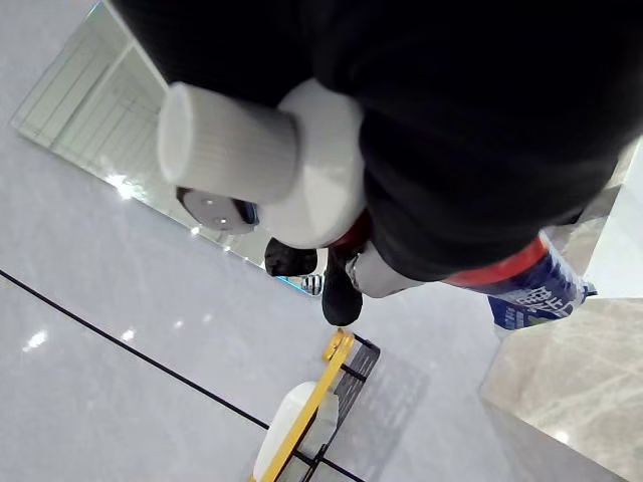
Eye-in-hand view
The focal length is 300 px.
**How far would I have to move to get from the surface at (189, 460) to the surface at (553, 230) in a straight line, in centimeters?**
Roughly 66.3cm.

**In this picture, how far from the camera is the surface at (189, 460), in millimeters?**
The surface at (189, 460) sits about 426mm away.

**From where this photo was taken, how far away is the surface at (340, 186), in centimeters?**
I'd estimate 7.1cm.

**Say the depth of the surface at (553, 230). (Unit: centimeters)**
I'd say 51.2cm.

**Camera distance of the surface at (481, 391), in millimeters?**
It's about 457mm away.

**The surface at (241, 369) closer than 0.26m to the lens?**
No

